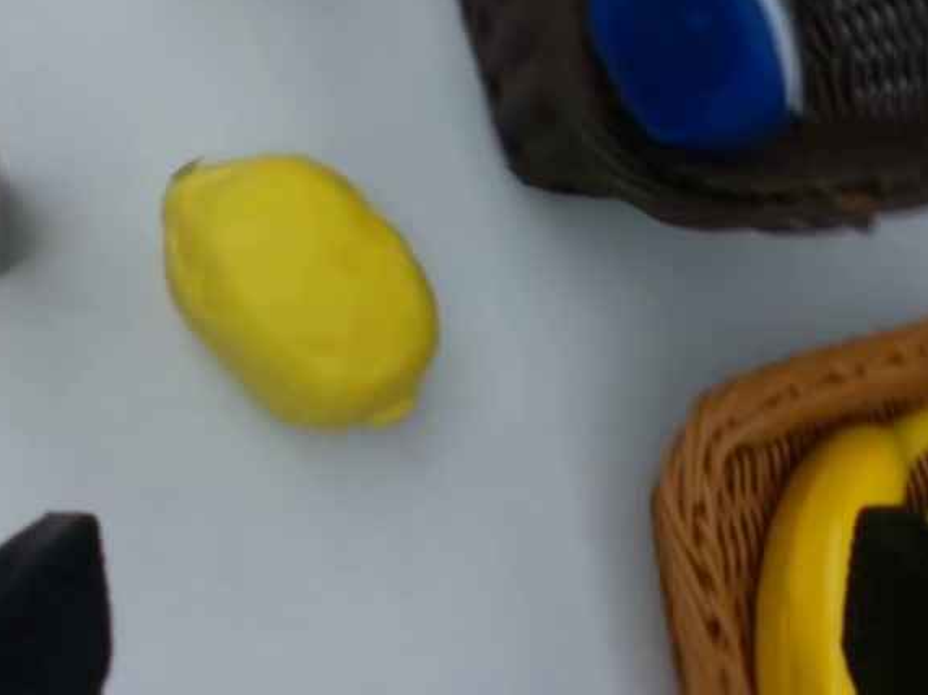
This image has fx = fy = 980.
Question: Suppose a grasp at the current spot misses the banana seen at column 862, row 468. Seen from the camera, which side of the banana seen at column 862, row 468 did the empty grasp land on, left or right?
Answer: left

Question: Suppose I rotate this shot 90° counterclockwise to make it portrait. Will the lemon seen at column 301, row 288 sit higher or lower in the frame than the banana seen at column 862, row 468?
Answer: lower

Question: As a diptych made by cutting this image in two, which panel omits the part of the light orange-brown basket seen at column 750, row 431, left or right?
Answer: left

